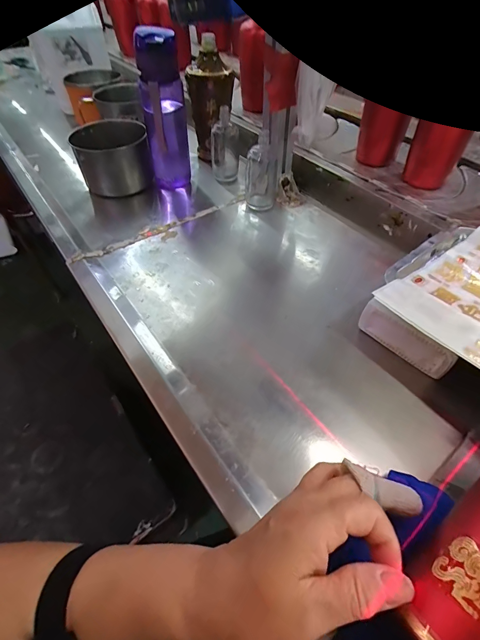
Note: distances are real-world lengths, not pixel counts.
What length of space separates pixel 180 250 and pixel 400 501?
16.06 inches

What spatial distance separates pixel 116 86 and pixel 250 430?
0.806 m

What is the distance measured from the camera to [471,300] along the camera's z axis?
369 millimetres

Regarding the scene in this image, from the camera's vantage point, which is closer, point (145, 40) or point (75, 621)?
point (75, 621)

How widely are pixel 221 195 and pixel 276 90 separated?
7.97 inches

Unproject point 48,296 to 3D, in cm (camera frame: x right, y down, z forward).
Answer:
(-69.6, -8.7, 118.3)

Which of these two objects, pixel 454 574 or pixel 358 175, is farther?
pixel 358 175

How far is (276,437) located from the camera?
0.321 metres

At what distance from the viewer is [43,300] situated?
118.3 cm

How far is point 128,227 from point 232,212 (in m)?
0.188

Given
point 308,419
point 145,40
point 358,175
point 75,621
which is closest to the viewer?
point 75,621

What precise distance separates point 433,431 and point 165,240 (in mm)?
437

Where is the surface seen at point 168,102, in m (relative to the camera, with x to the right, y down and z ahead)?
(-0.113, -0.342, 0.514)

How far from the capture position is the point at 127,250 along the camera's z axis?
1.626 ft

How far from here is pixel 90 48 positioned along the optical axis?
2.517 feet

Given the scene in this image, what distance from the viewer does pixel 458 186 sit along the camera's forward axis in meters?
0.569

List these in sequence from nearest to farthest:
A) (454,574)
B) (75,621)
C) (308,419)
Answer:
(454,574) < (75,621) < (308,419)

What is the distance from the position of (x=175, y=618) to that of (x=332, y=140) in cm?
77.7

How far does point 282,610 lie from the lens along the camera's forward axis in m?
0.168

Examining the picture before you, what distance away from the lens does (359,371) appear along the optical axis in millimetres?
379

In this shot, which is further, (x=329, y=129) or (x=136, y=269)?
(x=329, y=129)

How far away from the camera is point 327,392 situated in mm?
360

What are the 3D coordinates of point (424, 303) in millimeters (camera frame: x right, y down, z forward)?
(197, -18, 349)
